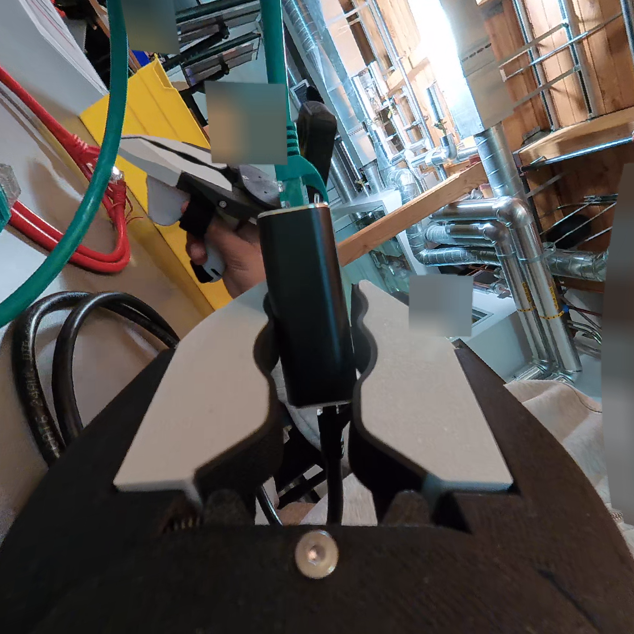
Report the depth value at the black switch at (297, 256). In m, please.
It's 0.103 m away.
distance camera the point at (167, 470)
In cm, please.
The point at (167, 470) sits about 6.6 cm away.
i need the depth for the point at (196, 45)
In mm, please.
1090 mm from the camera.
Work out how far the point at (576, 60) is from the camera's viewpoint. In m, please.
I'd estimate 2.444 m.
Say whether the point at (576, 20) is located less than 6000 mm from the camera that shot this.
Yes
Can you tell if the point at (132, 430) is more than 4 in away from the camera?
No
